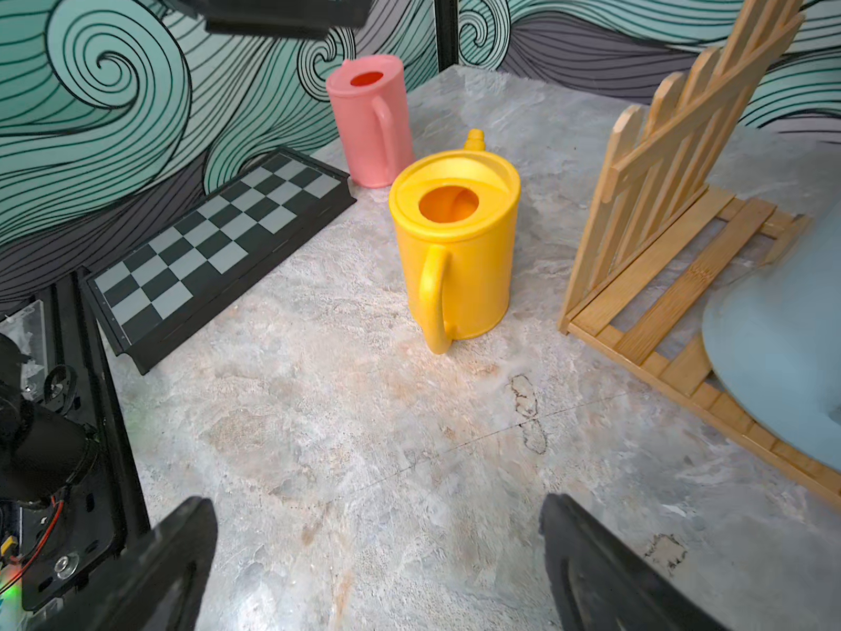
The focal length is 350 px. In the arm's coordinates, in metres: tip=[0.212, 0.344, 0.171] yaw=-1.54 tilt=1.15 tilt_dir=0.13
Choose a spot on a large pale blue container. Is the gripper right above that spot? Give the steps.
Large pale blue container: at (783, 325)
Spot straight below the gripper: (428, 572)
Error right in the image: about 0.206 m
Error up in the image: about 0.096 m
Image right, in the arm's axes = (cos(yaw), sin(yaw)) = (cos(-1.54), sin(-1.54)) = (0.031, -1.000)
Image up, in the arm's axes = (-sin(yaw), cos(yaw)) = (1.000, 0.031)
Move = error right * image right + error up * image up = 0.206 * (0.031, -1.000) + 0.096 * (1.000, 0.031) = (0.102, -0.203) m
Target = tip + move = (0.212, 0.344) + (0.102, -0.203) = (0.314, 0.141) m
Distance to move = sqrt(0.102^2 + (-0.203)^2) = 0.227 m
Lined up (within 0.02 m)? 0.227 >= 0.02, so no
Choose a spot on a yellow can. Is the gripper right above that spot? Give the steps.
Yellow can: at (454, 195)
Spot straight below the gripper: (428, 572)
Error right in the image: about 0.048 m
Error up in the image: about 0.215 m
Image right, in the arm's axes = (cos(yaw), sin(yaw)) = (cos(-1.54), sin(-1.54)) = (0.031, -1.000)
Image up, in the arm's axes = (-sin(yaw), cos(yaw)) = (1.000, 0.031)
Move = error right * image right + error up * image up = 0.048 * (0.031, -1.000) + 0.215 * (1.000, 0.031) = (0.216, -0.041) m
Target = tip + move = (0.212, 0.344) + (0.216, -0.041) = (0.428, 0.303) m
Distance to move = sqrt(0.216^2 + (-0.041)^2) = 0.220 m
Lined up (within 0.02 m)? 0.220 >= 0.02, so no
